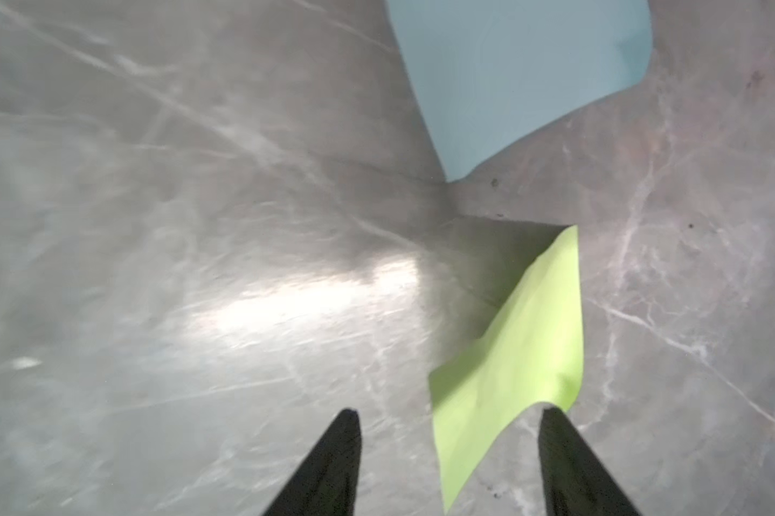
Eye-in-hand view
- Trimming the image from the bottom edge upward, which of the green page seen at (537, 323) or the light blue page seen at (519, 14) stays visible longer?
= the light blue page
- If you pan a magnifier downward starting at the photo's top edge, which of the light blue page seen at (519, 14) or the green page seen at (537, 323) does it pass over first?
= the light blue page
